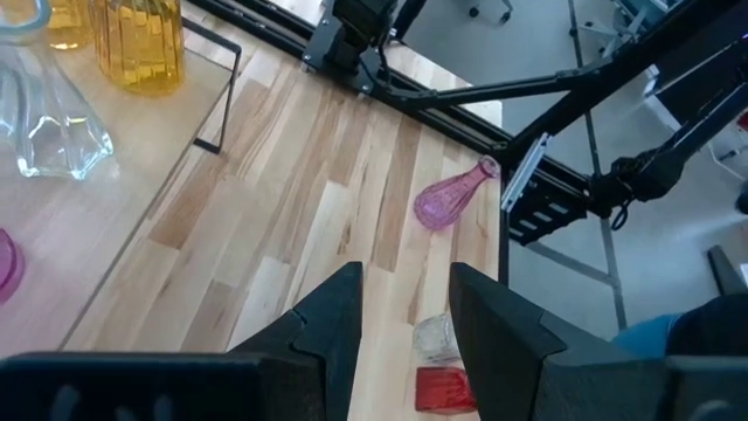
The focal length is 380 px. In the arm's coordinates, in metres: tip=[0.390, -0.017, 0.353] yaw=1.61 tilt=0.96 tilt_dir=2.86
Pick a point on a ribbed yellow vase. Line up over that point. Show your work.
Ribbed yellow vase: at (138, 41)
Where the gripper would land: (244, 396)
Offset right in the picture ~ -0.149 m
Offset up in the picture ~ 0.228 m
Picture right, in the arm's axes = (cos(yaw), sin(yaw)) = (cos(1.61), sin(1.61)) = (-0.039, 0.999)
Picture up, in the arm's axes = (-sin(yaw), cos(yaw)) = (-0.999, -0.039)
Move = offset right * picture right + offset up * picture up = -0.149 * (-0.039, 0.999) + 0.228 * (-0.999, -0.039) = (-0.222, -0.158) m
Goal = tip + move = (0.390, -0.017) + (-0.222, -0.158) = (0.168, -0.175) m
Length of the move = sqrt((-0.222)**2 + (-0.158)**2) = 0.272 m
Lined up before moving (within 0.02 m)? 0.272 >= 0.02, so no
